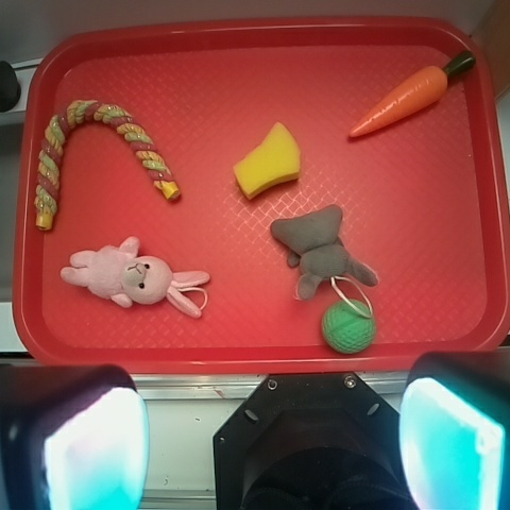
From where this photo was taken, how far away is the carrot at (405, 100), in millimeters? 300 mm.
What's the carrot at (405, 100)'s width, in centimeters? 2.9 cm.
